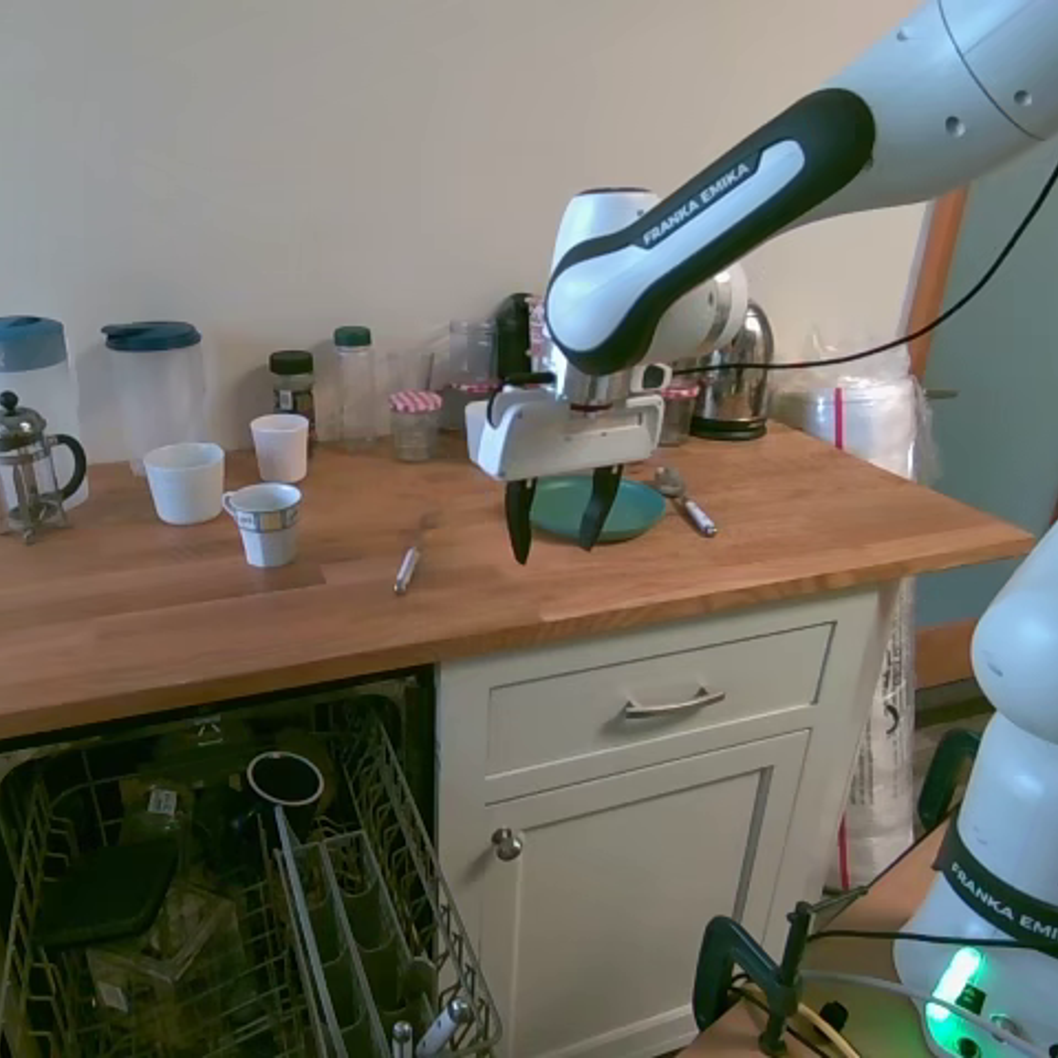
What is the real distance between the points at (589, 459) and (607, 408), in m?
0.06
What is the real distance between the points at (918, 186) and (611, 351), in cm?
21.0
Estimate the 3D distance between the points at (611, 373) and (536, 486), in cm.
19.4
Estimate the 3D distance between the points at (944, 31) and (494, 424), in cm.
41.5
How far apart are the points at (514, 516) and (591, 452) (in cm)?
9.6
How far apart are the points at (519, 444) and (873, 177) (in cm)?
35.1
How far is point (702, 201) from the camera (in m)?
0.57
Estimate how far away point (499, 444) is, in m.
0.79
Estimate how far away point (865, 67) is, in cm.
52.4
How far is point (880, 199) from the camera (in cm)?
54.5
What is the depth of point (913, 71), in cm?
50.5
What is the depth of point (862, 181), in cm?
52.9
